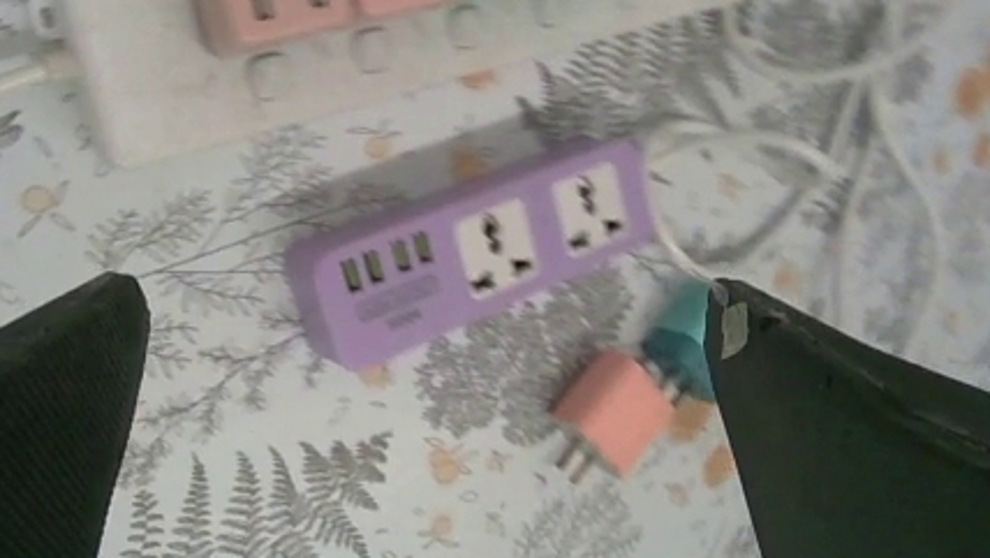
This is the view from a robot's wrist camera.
Looking at the purple power strip near [415, 272], how wide is it? In centimeters, please.

5.3

What's the distance to the plug near [616, 408] from the camera position? In centimeters, please.

40.5

For my depth test, please say which of the socket strip near [163, 96] and the purple power strip near [415, 272] is the farther object.

purple power strip

